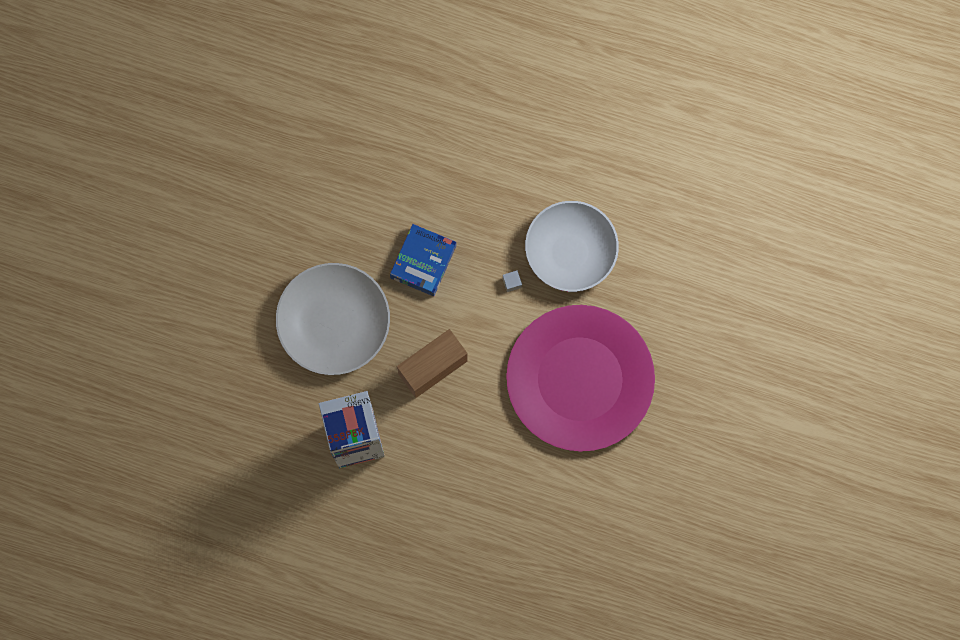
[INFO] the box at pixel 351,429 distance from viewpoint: 2.4 m
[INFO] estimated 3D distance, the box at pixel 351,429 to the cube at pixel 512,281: 0.4 m
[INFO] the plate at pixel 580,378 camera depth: 2.6 m
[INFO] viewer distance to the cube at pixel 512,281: 2.6 m
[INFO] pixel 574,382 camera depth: 2.6 m
